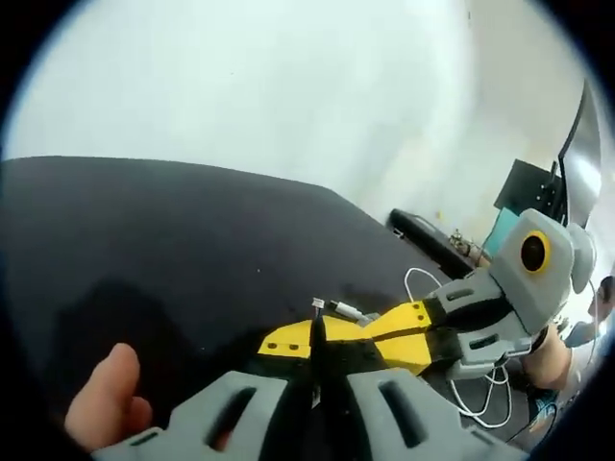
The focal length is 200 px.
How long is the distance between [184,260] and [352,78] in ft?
1.602

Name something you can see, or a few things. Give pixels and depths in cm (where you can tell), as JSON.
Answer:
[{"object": "thin wire", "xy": [317, 310]}, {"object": "dark box", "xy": [428, 235], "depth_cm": 100.4}, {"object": "black table", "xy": [144, 240], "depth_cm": 11.5}]

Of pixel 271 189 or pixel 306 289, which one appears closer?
pixel 306 289

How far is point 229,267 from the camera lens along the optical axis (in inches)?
5.68

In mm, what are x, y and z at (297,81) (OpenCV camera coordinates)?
(-29, -279, 310)

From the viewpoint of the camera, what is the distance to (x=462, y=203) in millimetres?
1547

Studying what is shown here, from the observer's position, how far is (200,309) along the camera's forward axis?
3.97 inches

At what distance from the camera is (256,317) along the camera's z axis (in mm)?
118

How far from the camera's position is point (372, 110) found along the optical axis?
49.3 centimetres

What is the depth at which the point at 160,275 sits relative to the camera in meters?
0.103

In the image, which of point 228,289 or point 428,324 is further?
point 228,289

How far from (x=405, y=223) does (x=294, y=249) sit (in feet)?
3.378

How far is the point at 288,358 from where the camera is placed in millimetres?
71

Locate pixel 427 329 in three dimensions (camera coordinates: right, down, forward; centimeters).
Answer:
(7.1, 6.2, 10.0)

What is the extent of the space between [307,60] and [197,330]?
0.428 m

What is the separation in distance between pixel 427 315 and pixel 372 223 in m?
0.372

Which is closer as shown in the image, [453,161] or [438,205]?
[453,161]

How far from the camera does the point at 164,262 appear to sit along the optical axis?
0.369 ft
